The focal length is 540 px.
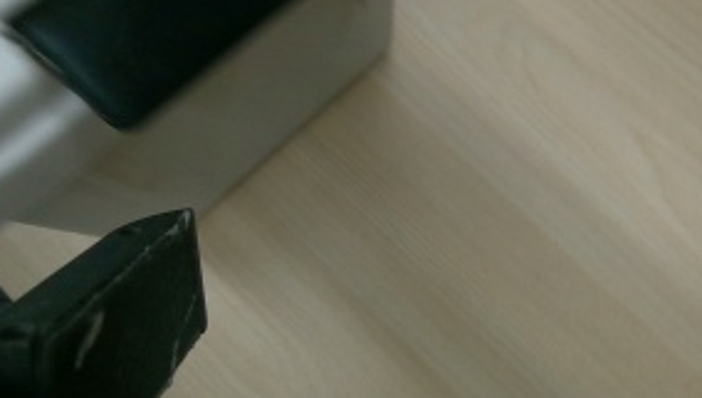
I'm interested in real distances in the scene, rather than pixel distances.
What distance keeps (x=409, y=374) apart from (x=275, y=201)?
0.099 metres

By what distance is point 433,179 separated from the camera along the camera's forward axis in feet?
0.821

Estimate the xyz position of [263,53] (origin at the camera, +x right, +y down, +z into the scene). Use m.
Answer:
(-0.028, -0.047, 0.177)

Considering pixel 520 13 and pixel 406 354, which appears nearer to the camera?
pixel 406 354

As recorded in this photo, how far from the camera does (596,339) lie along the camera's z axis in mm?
229

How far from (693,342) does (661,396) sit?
0.094ft

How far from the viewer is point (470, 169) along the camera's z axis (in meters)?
0.249

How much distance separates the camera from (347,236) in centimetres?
24.9

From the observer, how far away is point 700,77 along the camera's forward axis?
248 mm

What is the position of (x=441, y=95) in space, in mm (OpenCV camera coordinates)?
(44, -51, 258)

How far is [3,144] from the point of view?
131mm

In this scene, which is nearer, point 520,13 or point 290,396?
point 290,396

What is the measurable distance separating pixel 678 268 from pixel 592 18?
13.0cm

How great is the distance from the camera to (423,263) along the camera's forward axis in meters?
0.243

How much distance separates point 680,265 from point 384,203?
0.140m

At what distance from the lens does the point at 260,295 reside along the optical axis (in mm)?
247

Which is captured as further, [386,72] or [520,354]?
[386,72]

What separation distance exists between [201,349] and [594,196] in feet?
0.626

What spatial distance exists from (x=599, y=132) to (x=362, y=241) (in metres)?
0.125

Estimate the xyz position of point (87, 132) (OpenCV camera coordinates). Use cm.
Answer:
(-6.4, -1.7, 14.0)

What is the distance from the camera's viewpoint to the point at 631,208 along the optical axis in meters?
0.239
